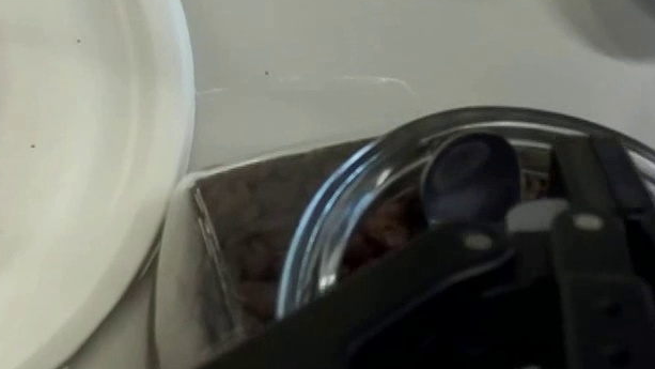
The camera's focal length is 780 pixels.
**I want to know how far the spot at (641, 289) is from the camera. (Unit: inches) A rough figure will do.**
Around 4 in

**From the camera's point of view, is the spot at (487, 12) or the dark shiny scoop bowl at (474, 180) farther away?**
The spot at (487, 12)

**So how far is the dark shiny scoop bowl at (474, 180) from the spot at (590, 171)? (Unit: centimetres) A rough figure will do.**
Around 5 cm

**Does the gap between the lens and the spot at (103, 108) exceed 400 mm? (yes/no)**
No

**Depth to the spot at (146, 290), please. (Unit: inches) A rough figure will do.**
Around 12 in

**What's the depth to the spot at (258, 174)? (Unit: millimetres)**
Around 223 mm

